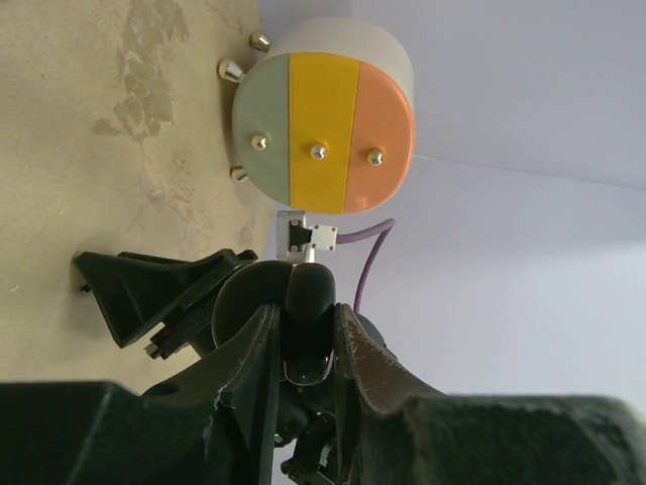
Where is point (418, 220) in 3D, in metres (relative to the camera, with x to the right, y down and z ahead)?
(0.207, -0.058, 0.904)

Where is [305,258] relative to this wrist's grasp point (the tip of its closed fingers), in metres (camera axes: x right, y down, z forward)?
(-0.009, -0.016, 0.150)

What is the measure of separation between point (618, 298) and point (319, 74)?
833 mm

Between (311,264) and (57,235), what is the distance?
226 mm

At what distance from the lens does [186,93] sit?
41.8 cm

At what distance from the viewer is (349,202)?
22.10 inches

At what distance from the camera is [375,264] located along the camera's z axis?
879 mm

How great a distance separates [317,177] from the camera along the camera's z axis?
21.28 inches

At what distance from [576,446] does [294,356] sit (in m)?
0.117

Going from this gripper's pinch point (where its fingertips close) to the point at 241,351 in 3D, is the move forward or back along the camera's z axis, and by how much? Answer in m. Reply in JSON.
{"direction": "back", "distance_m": 0.052}

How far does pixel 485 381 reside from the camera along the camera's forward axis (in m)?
0.824

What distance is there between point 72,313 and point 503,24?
63.7 cm

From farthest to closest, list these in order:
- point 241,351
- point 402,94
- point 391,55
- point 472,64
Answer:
point 472,64
point 391,55
point 402,94
point 241,351

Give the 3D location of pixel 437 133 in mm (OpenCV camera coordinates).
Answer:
(236, -241, 844)

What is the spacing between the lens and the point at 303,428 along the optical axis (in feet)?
0.945

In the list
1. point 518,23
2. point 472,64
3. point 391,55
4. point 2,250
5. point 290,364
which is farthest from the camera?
point 472,64

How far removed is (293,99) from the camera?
1.546 feet

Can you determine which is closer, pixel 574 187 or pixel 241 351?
pixel 241 351

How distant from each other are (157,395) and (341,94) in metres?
0.442

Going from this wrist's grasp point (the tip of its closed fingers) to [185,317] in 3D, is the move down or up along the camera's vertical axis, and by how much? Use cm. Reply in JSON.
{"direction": "down", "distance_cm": 2.8}

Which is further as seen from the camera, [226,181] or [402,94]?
[226,181]

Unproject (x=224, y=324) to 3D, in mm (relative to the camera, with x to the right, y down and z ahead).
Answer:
(-40, 31, 153)

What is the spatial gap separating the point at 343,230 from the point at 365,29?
17.84 inches

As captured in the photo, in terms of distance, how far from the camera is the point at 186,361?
1.783 ft

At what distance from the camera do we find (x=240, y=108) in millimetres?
491

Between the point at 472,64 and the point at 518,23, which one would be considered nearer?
the point at 518,23

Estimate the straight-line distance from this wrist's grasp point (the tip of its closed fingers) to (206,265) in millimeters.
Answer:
148
